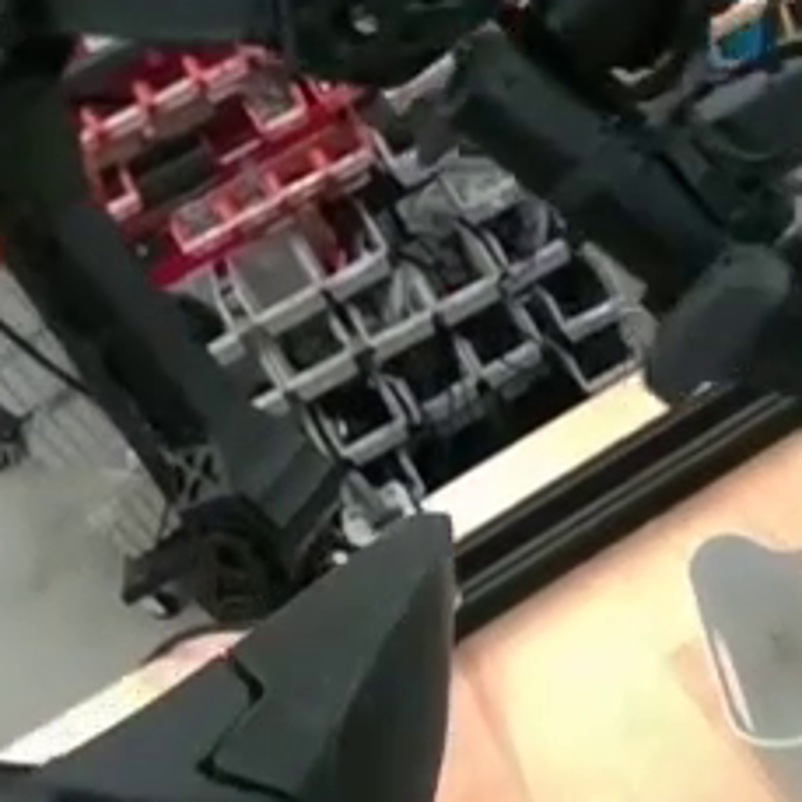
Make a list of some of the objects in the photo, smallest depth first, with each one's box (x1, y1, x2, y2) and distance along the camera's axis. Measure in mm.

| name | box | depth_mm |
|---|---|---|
| gray storage bin | [305, 203, 392, 301] | 2258 |
| gray storage bin | [228, 228, 326, 333] | 2261 |
| gray storage bin | [347, 263, 438, 357] | 2306 |
| gray storage bin | [431, 224, 501, 322] | 2318 |
| gray storage bin | [378, 340, 483, 427] | 2380 |
| gray storage bin | [452, 305, 543, 389] | 2395 |

